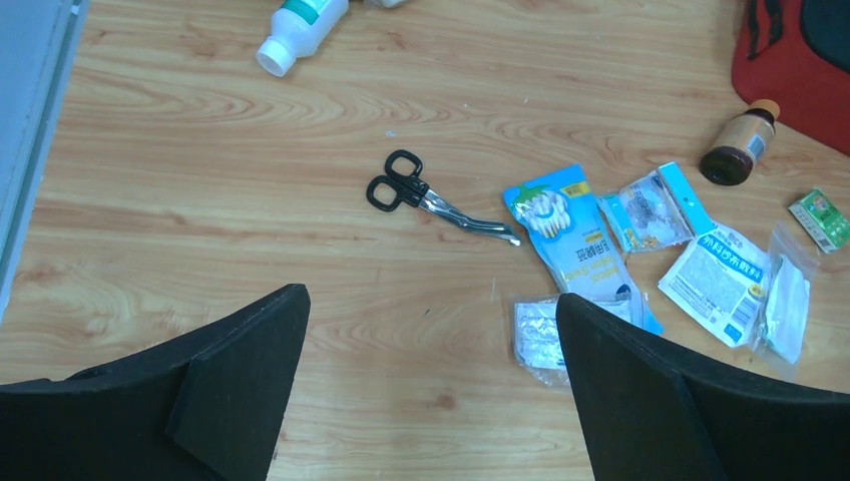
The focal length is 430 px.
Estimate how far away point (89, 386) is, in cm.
6.2
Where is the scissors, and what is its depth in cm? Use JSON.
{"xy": [414, 192], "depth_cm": 39.5}
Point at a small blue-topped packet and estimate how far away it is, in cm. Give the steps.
Pixel: (657, 214)
Endpoints: (639, 180), (671, 245)
Apparent size = √((671 - 639)² + (245 - 180)²) = 72 px
Real size ≈ 7.0 cm
Depth = focal length × real size / apparent size = 430 × 7.0 / 72 = 41.8 cm
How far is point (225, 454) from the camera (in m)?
0.093
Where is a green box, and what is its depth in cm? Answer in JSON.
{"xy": [813, 209], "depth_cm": 43.7}
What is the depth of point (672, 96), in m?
0.471
